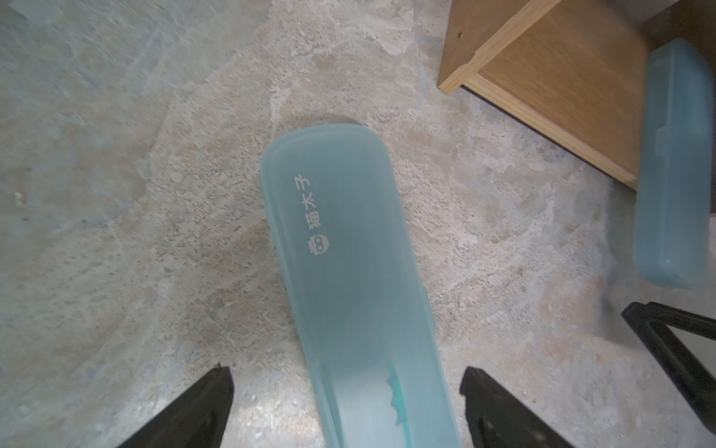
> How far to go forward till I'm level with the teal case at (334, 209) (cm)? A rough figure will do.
6 cm
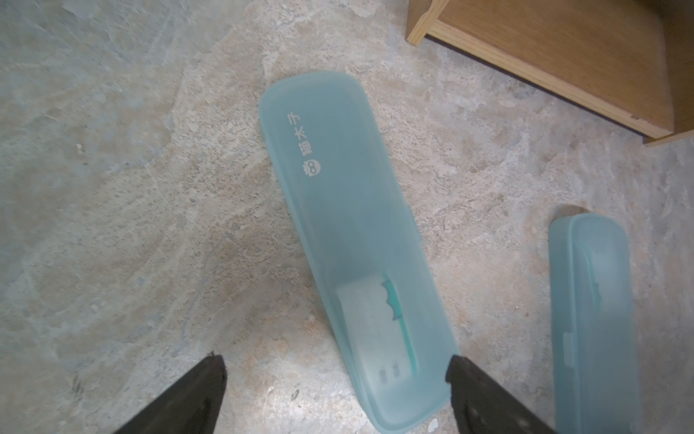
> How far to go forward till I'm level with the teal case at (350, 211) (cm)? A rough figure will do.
9 cm
